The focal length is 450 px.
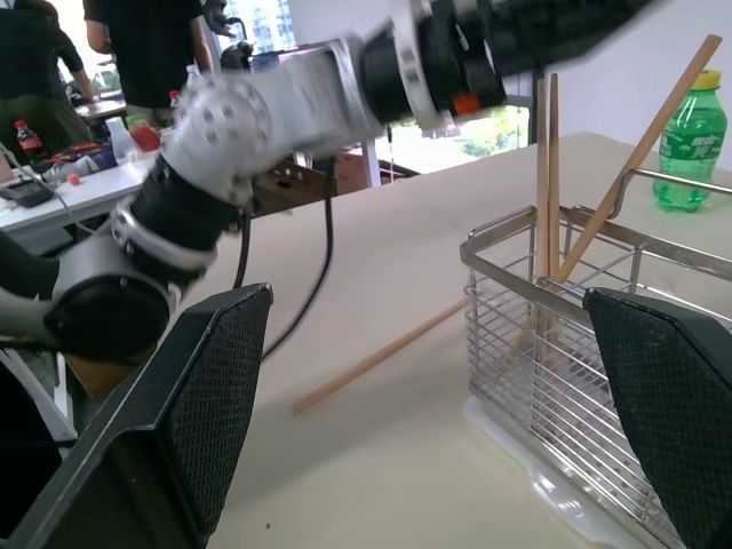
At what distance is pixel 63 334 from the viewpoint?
0.259m

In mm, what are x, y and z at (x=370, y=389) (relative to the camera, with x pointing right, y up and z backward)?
(9, -98, -374)

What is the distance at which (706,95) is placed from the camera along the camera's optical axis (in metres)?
0.547

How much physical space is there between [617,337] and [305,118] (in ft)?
0.658

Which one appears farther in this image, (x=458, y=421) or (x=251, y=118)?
(x=458, y=421)

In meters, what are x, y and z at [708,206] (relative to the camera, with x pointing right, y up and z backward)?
(0.440, 0.083, -0.558)

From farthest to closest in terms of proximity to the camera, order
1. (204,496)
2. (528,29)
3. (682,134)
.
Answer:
(682,134) > (528,29) > (204,496)

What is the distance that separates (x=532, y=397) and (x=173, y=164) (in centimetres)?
27.7

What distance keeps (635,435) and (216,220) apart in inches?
9.51

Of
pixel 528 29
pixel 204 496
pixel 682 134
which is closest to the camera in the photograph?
pixel 204 496

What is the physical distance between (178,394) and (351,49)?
225 mm

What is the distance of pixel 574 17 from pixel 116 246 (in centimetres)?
26.8

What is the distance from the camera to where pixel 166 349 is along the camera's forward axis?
0.069 metres

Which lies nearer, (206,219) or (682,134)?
(206,219)

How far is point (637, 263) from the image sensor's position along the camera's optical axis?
0.250 meters

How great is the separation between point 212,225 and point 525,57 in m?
0.192

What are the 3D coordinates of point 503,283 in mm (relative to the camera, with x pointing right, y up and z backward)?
(76, -6, -236)

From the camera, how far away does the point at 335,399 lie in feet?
1.213

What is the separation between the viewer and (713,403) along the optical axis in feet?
0.209

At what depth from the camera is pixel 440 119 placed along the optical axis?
9.34 inches

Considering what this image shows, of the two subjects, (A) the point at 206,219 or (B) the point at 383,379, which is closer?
(A) the point at 206,219

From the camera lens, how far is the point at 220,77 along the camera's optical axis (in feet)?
0.793

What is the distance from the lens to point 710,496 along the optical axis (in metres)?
0.064
